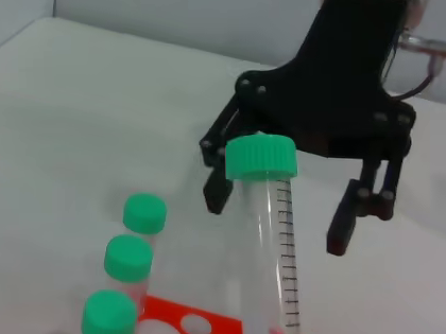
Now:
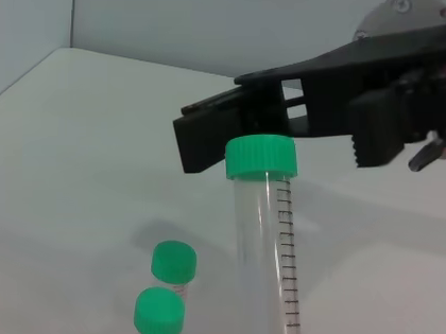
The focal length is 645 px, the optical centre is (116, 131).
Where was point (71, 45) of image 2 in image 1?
[54, 14]
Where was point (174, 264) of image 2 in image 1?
[144, 215]
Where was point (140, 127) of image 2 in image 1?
[119, 97]
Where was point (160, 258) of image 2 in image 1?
[131, 210]
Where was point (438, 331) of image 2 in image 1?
[395, 296]
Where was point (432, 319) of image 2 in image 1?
[391, 285]
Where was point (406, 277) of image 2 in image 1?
[368, 245]
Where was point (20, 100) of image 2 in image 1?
[1, 66]
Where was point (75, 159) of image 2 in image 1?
[54, 125]
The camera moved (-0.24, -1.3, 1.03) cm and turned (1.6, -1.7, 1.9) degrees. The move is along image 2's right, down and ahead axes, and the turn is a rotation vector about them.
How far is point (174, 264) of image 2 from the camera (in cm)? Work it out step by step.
Same point in image 1: (144, 215)
Lens distortion: small
Without the rotation = (144, 215) rotated by (-1.6, 1.7, -1.9) degrees = (166, 232)
Parallax in y = 232 - 264 = -32 px
Pixels from centre = 232 - 131 = 101 px
Depth = (focal length * move down - pixels from centre * move ahead) / parallax = (645 * (-1.3) - 101 * 1.03) / (-32) = (-838.5 - 104.03) / (-32) = -942.53 / (-32) = 29.5 cm
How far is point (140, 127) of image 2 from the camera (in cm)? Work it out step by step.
Same point in image 1: (119, 97)
Lens distortion: small
Without the rotation = (119, 97) rotated by (-1.6, 1.7, -1.9) degrees = (137, 115)
Parallax in y = 115 - 127 = -12 px
Pixels from centre = 115 - 131 = -16 px
Depth = (focal length * move down - pixels from centre * move ahead) / parallax = (645 * (-1.3) - (-16) * 1.03) / (-12) = (-838.5 - (-16.48)) / (-12) = -822.02 / (-12) = 68.5 cm
